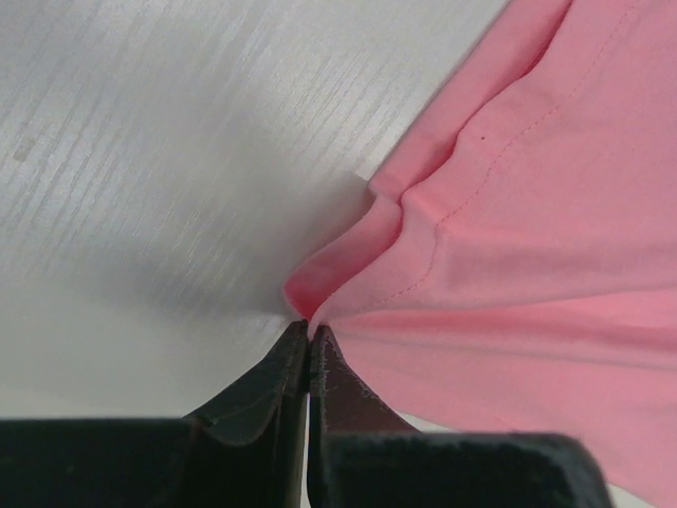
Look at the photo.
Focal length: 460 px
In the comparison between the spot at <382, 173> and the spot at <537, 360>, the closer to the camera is the spot at <382, 173>.
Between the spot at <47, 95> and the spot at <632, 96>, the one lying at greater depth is the spot at <632, 96>.
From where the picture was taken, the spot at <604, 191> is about 6.2 in away.
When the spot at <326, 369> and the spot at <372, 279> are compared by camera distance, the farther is the spot at <372, 279>.
